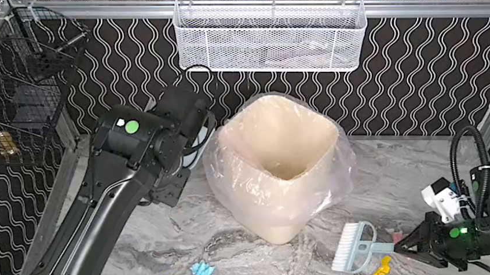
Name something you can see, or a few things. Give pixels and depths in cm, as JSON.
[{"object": "black wire basket", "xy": [8, 101], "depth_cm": 94.5}, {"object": "white wire mesh basket", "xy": [293, 35], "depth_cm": 104.1}]
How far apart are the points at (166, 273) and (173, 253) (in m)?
0.052
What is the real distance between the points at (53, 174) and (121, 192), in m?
0.839
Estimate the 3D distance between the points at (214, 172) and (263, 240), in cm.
22.7
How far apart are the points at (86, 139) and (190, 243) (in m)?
0.488
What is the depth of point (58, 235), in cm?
45.1
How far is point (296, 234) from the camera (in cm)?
101.6
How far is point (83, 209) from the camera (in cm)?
45.3
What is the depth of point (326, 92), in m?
1.160
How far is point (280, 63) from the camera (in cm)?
91.5
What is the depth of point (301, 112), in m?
0.926
